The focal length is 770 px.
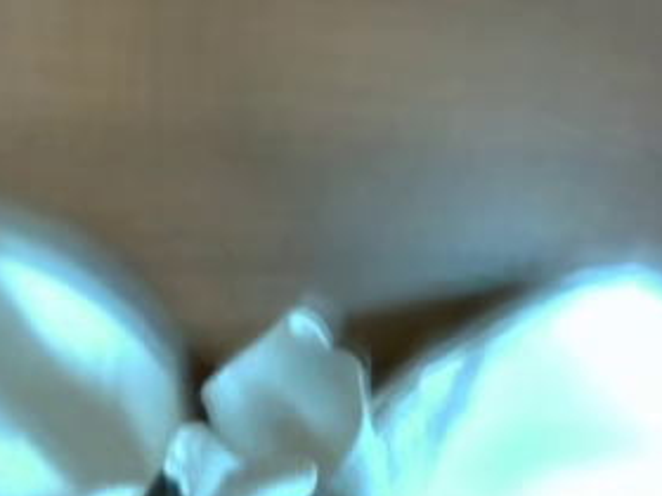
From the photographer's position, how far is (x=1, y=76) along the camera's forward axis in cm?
20.8

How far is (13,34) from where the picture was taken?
0.21 m

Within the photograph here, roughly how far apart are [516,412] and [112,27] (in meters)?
0.19

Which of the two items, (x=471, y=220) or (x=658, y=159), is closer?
(x=471, y=220)

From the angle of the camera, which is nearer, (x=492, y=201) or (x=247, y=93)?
(x=247, y=93)

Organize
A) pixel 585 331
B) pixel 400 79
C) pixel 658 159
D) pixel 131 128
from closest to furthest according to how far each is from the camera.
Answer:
pixel 131 128
pixel 400 79
pixel 585 331
pixel 658 159

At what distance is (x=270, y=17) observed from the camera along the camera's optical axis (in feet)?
0.80

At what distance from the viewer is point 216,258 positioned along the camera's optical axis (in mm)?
238

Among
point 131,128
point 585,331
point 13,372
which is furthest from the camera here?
point 585,331

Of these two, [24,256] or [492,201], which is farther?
[492,201]

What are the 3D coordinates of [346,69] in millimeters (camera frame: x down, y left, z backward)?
(-59, -4, -258)

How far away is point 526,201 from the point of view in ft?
0.96

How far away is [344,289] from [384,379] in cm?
3.4

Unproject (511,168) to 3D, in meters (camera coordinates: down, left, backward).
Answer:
(-0.029, -0.064, -0.289)

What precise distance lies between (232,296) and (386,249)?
0.187 ft

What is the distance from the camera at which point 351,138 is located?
0.850 ft

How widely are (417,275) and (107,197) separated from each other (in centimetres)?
11.0

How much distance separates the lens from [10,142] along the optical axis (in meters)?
0.21

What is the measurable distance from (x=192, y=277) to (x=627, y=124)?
18.4cm

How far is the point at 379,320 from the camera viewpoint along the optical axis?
26.5cm

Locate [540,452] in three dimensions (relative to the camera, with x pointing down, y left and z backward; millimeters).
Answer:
(73, -73, -287)

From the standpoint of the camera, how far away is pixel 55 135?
215 millimetres

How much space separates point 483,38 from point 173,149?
122 millimetres
